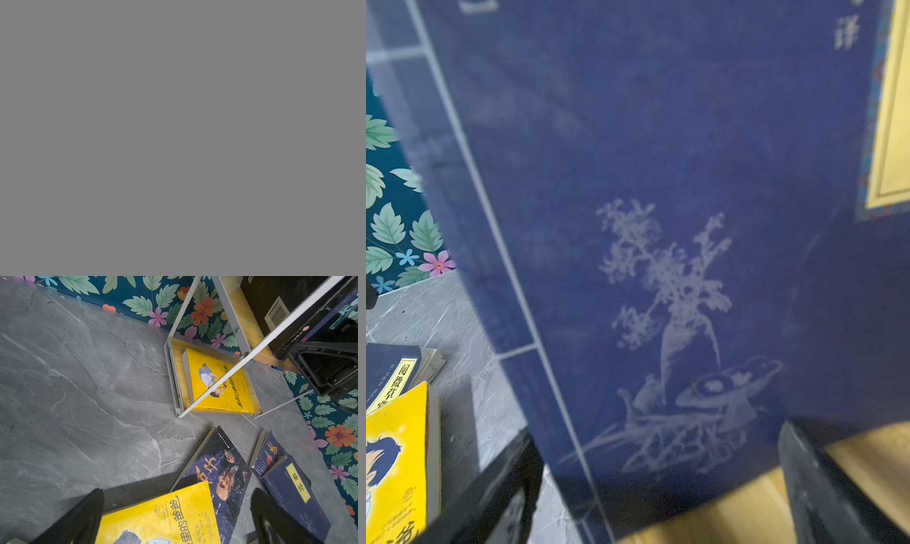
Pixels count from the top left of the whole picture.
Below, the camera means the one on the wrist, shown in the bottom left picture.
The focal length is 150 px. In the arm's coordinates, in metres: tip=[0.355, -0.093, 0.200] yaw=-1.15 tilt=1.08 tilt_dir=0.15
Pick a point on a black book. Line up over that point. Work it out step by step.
Black book: pixel (274, 310)
Where the gripper would land: (121, 505)
Error right in the picture ≈ 0.115 m
Error up in the picture ≈ 0.206 m
Picture right, in the arm's axes = (cos(yaw), sin(yaw)) = (cos(-1.15), sin(-1.15)) = (0.408, -0.913)
Picture up, in the arm's axes = (-sin(yaw), cos(yaw)) = (0.913, 0.408)
Move = error right * picture right + error up * picture up = 0.115 * (0.408, -0.913) + 0.206 * (0.913, 0.408) = (0.235, -0.021) m
Target = tip + move = (0.355, -0.093) + (0.235, -0.021) = (0.590, -0.114) m
Distance to move = sqrt(0.235^2 + (-0.021)^2) = 0.236 m
Lined up before moving (within 0.02 m)? 0.236 >= 0.02, so no
